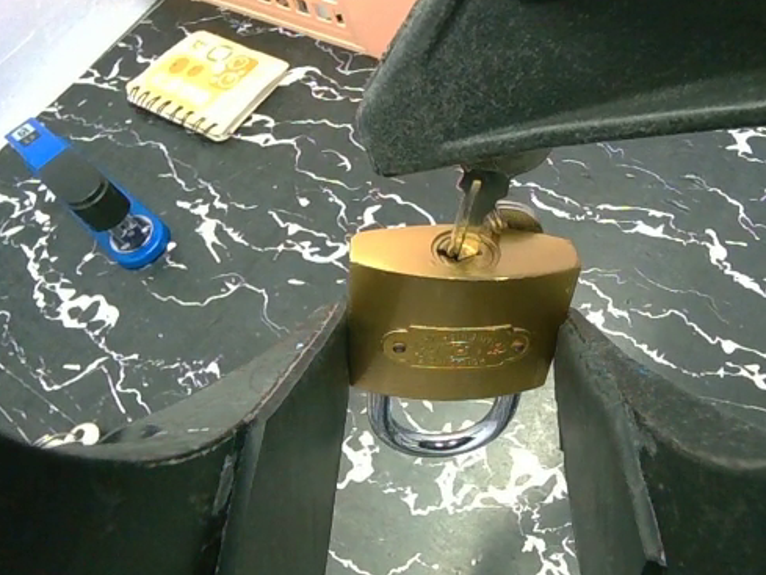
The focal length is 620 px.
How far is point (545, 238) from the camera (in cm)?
13.8
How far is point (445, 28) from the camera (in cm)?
9.1
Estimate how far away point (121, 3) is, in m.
0.532
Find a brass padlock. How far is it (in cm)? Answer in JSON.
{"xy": [445, 329], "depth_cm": 12.9}
